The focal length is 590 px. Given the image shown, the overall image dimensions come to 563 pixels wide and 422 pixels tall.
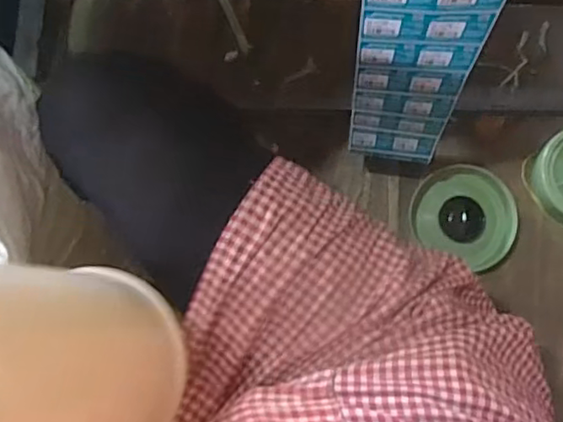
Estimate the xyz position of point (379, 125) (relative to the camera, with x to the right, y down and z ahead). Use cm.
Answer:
(12.5, -10.9, 71.9)

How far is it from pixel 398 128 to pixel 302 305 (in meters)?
0.324

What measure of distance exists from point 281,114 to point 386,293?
51.9cm

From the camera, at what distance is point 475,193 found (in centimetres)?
89.1

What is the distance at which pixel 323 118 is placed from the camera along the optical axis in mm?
952

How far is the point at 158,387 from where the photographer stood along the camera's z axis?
1.534ft

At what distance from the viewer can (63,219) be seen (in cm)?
70.7

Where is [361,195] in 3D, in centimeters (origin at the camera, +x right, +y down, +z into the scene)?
(13.0, -2.7, 92.7)

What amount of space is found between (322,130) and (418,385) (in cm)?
56.9

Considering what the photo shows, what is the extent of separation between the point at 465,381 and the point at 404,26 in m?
0.287

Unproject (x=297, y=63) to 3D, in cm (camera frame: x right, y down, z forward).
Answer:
(3.1, -25.0, 97.2)

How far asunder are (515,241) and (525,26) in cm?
34.8

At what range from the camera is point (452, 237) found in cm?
89.4

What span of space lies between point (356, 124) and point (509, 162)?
0.324m

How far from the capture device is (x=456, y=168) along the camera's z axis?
2.947ft

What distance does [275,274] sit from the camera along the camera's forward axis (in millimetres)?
472

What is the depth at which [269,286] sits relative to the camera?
0.475 meters

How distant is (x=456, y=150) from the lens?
0.934 m
